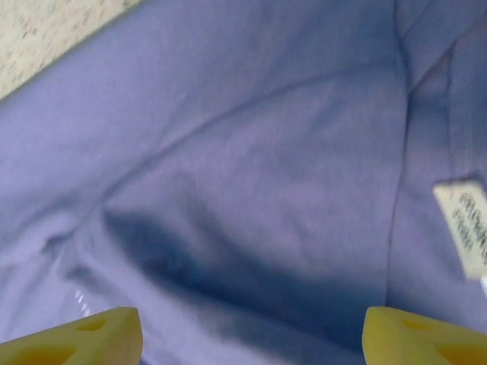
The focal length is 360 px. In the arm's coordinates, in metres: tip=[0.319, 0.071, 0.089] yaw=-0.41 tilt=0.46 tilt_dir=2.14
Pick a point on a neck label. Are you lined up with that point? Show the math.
Neck label: pixel (475, 231)
Going straight down, the gripper lands at: (317, 232)
Offset right in the image ≈ 0.061 m
Offset up in the image ≈ 0.008 m
Image right, in the arm's axes = (cos(yaw), sin(yaw)) = (cos(-0.41), sin(-0.41)) = (0.917, -0.399)
Image up, in the arm's axes = (-sin(yaw), cos(yaw)) = (0.399, 0.917)
Move = offset right × image right + offset up × image up = 0.061 × (0.917, -0.399) + 0.008 × (0.399, 0.917) = (0.059, -0.017) m
New position = tip + move = (0.319, 0.071) + (0.059, -0.017) = (0.378, 0.054) m
Distance to move = √(0.059² + (-0.017)²) = 0.061 m
Lined up (within 0.02 m)? 0.061 ≥ 0.02, so no
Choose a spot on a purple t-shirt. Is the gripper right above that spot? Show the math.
Purple t-shirt: pixel (227, 150)
Going straight down, the gripper lands at: (317, 232)
Offset right in the image ≈ -0.043 m
Offset up in the image ≈ 0.037 m
Image right, in the arm's axes = (cos(yaw), sin(yaw)) = (cos(-0.41), sin(-0.41)) = (0.917, -0.399)
Image up, in the arm's axes = (-sin(yaw), cos(yaw)) = (0.399, 0.917)
Move = offset right × image right + offset up × image up = -0.043 × (0.917, -0.399) + 0.037 × (0.399, 0.917) = (-0.025, 0.051) m
New position = tip + move = (0.319, 0.071) + (-0.025, 0.051) = (0.294, 0.122) m
Distance to move = √((-0.025)² + 0.051²) = 0.057 m
Lined up (within 0.02 m)? 0.057 ≥ 0.02, so no
